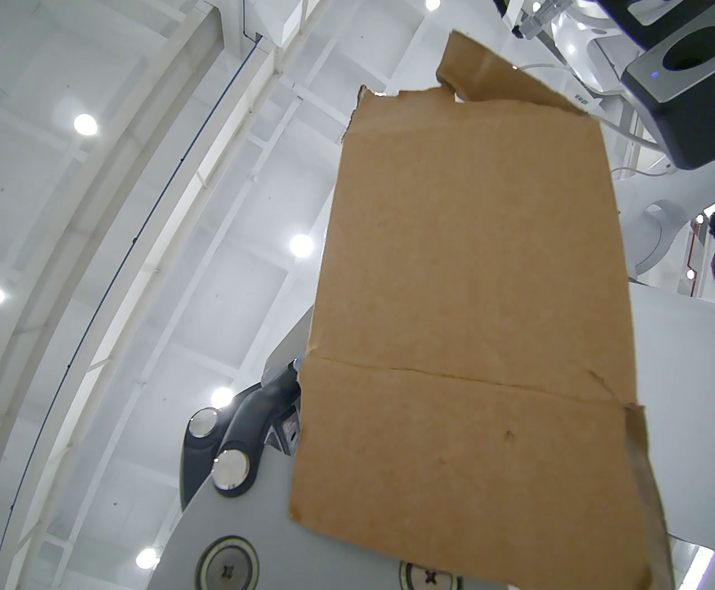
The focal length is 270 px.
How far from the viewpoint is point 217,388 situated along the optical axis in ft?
15.521
